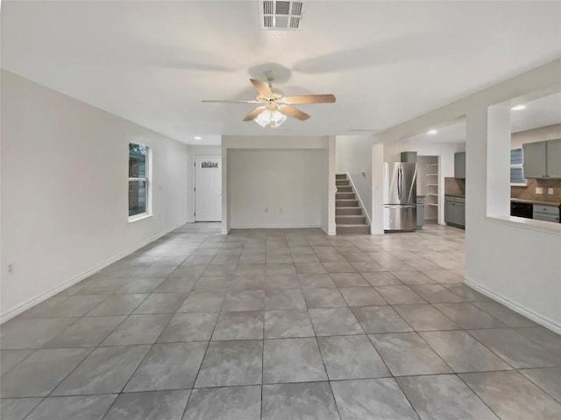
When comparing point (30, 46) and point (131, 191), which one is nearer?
point (30, 46)

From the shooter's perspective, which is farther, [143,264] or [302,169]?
[302,169]

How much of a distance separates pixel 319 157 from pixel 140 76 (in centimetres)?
551

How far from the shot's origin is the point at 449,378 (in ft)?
5.90

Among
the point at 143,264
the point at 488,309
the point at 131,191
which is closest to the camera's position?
the point at 488,309

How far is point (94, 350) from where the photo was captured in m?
2.13

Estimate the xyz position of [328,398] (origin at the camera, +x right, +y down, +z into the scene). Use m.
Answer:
(0.29, 1.13, 1.64)

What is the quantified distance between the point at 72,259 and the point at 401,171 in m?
6.89

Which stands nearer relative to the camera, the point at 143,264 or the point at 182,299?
the point at 182,299

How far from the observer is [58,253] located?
3.24 metres

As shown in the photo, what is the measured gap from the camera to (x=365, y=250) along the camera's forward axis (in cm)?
519

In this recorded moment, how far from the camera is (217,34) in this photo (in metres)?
2.02

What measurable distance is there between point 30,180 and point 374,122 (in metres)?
5.02

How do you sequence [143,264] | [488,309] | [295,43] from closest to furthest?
[295,43] < [488,309] < [143,264]

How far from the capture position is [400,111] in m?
4.26

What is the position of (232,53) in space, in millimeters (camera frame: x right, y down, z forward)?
(-404, -1322, 2318)

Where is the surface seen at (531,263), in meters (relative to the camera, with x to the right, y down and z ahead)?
(2.40, 0.51, 2.62)

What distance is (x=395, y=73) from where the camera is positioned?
108 inches

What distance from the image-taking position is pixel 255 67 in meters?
2.59

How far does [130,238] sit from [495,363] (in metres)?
5.31

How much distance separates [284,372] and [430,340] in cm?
125

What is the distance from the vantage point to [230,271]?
4.01 meters

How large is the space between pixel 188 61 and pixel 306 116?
57.4 inches
